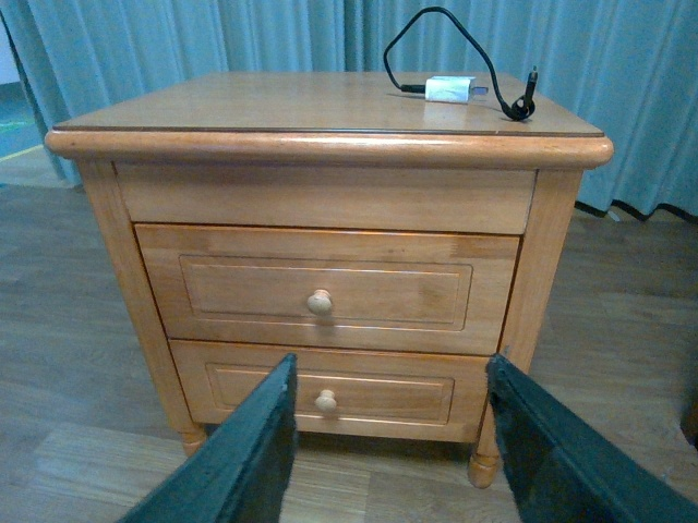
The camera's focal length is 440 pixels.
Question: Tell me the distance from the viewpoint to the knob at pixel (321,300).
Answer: 423 millimeters

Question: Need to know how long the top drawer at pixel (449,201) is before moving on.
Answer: 367 millimeters

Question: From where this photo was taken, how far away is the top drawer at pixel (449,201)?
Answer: 373 millimeters

